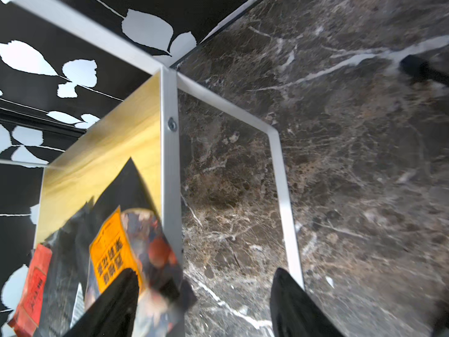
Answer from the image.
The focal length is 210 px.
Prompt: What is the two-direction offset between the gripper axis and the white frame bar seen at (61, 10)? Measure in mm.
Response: Left: 64 mm, up: 102 mm.

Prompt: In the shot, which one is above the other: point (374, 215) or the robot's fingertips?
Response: Point (374, 215).

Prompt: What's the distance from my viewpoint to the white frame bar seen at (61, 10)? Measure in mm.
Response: Approximately 93 mm.

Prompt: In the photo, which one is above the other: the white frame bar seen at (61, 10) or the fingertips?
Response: The white frame bar seen at (61, 10).

